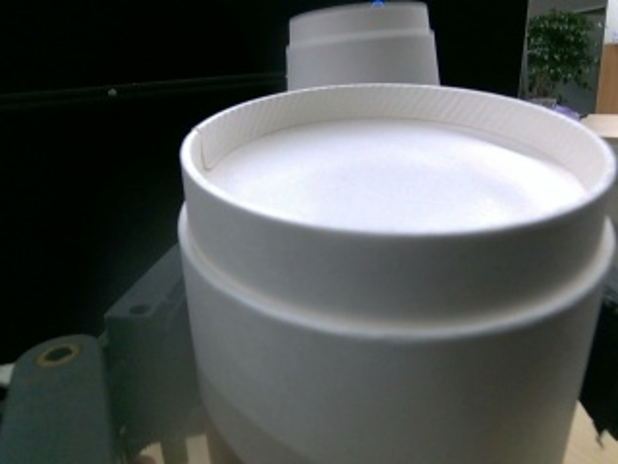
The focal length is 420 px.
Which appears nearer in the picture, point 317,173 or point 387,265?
point 387,265

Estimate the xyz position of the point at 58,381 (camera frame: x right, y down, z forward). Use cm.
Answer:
(-3.6, 2.2, 6.3)

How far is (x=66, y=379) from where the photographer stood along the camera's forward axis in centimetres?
6.4

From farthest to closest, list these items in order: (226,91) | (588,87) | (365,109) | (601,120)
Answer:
(588,87) → (601,120) → (226,91) → (365,109)

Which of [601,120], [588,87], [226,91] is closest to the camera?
[226,91]

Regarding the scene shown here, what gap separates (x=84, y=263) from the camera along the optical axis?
130.0cm

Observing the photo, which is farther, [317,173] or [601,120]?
[601,120]

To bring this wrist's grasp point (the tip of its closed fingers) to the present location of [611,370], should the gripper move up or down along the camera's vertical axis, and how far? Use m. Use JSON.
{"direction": "down", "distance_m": 0.019}

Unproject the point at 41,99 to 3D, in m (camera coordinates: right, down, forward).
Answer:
(-0.686, -0.341, 1.116)

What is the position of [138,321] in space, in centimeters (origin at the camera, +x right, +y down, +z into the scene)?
(-2.9, 1.5, 7.2)

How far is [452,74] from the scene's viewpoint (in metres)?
1.233

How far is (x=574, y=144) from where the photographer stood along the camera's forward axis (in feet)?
0.244

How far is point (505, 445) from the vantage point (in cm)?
6.1

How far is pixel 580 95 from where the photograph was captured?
4142 mm

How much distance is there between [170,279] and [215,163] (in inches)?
0.95

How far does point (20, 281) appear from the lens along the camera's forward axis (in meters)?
1.245

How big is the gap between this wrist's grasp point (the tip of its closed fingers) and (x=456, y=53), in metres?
1.298

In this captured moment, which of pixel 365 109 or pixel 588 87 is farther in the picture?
pixel 588 87

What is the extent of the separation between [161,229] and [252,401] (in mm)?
1369

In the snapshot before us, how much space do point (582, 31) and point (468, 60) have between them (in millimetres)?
3801

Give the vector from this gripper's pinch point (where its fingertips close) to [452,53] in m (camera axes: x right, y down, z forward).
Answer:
(0.411, -0.537, 1.104)

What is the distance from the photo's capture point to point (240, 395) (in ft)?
0.213

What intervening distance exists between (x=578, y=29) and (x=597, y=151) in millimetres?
5071

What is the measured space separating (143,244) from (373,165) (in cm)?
137.4

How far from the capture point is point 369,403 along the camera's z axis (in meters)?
0.056

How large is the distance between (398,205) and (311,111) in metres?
0.044

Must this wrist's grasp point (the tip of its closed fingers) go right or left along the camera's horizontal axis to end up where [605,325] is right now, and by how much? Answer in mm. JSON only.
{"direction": "right", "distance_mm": 38}
